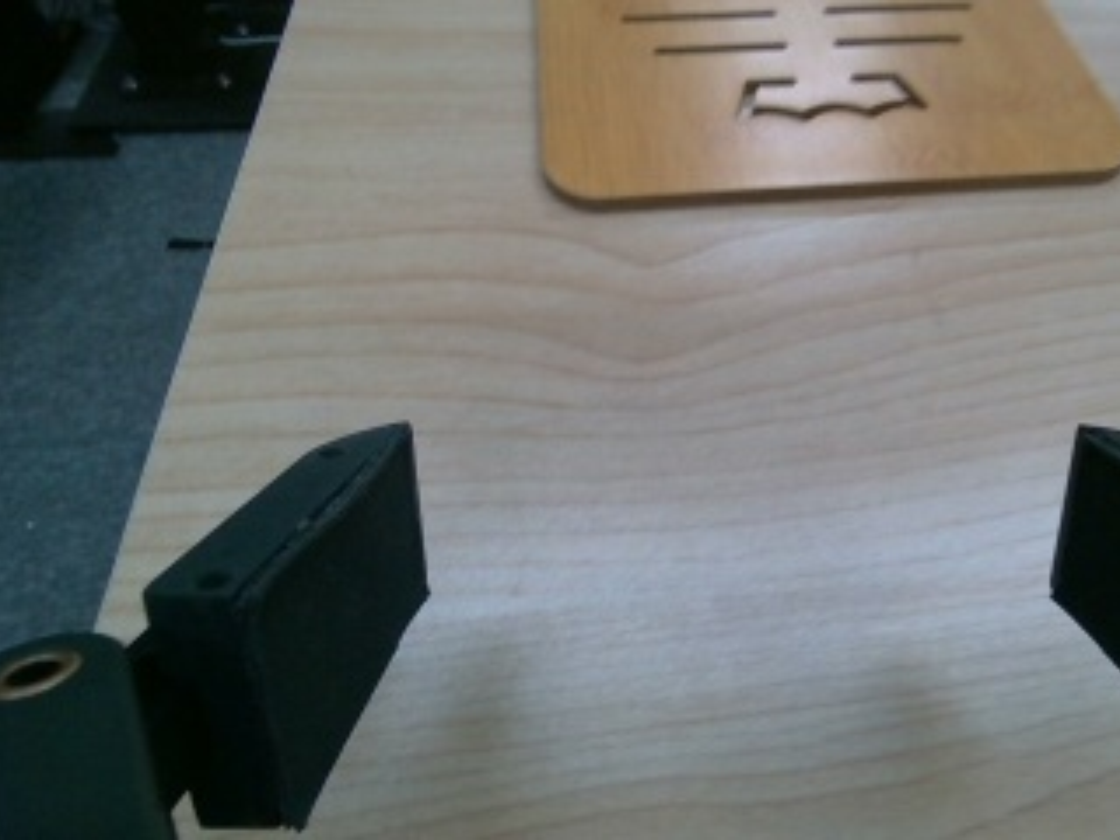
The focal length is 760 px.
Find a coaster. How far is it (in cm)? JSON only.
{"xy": [712, 96], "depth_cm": 18.5}
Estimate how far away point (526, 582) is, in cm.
12.4
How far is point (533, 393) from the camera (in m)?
0.143
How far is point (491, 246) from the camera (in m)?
0.163
